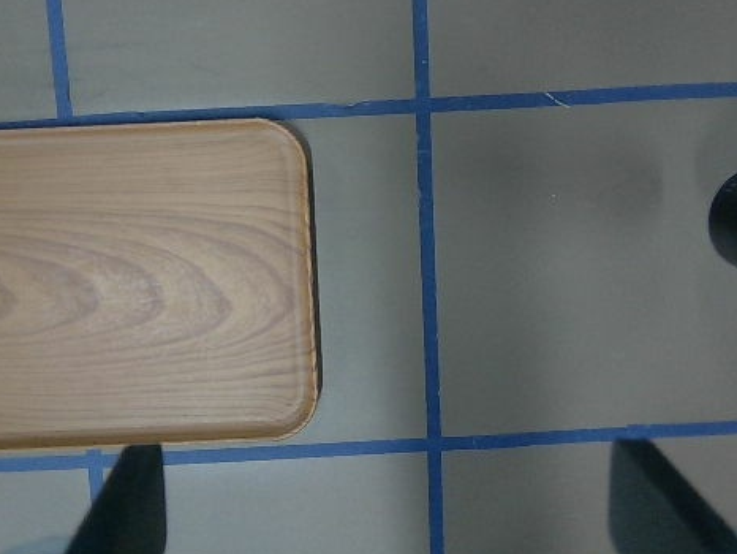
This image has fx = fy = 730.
What side-to-side motion aligns the claw with the tray at (87, 285), in centimeters?

18.0 cm to the left.

Does the TCP fall short of the tray at (87, 285) after 50 cm along its heading? Return a boolean.

False

